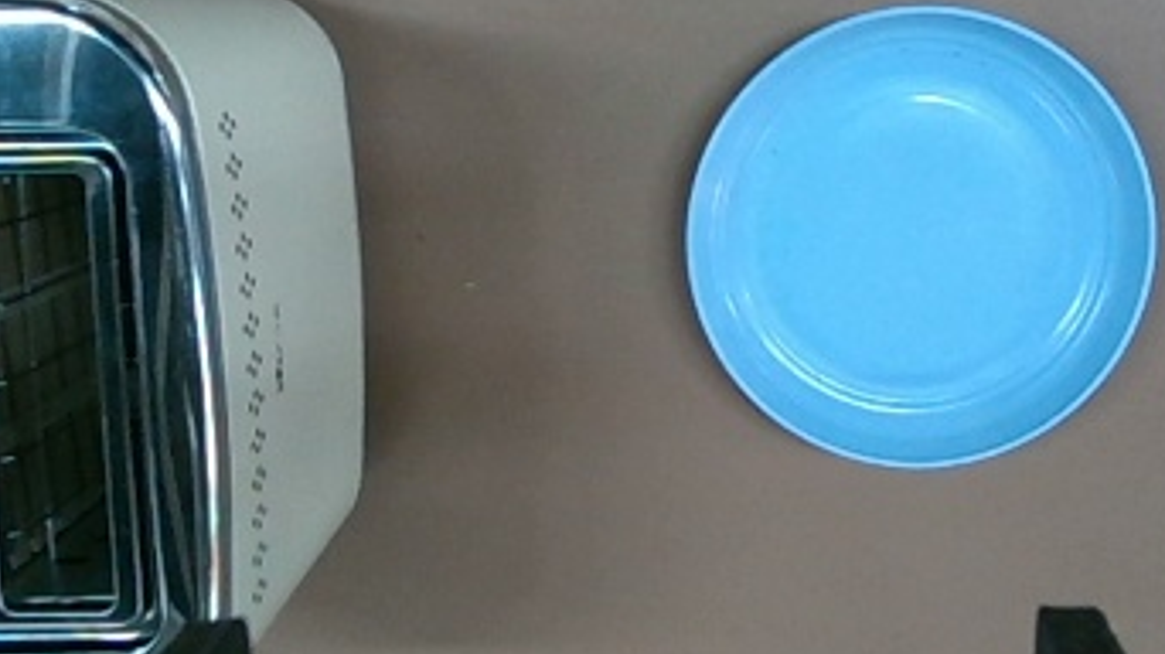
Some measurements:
1. Give me the width of the blue plate @ x=924, y=206, please. I need it in centimetres.
Approx. 19.8 cm
